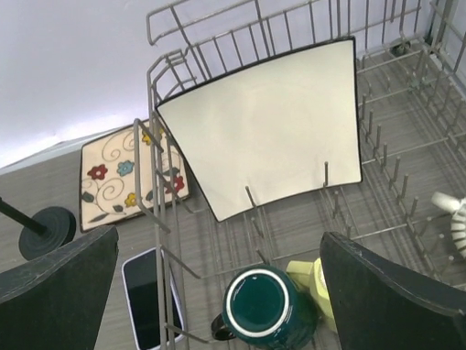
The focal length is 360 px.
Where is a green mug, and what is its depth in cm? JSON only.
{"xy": [268, 312], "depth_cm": 36.1}
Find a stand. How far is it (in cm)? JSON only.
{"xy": [50, 229], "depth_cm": 64.5}
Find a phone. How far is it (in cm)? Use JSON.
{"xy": [140, 268], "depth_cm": 56.4}
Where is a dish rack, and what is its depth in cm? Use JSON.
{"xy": [428, 140], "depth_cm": 54.3}
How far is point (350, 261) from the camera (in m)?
0.12
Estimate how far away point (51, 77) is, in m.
0.66
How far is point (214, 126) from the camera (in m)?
0.41
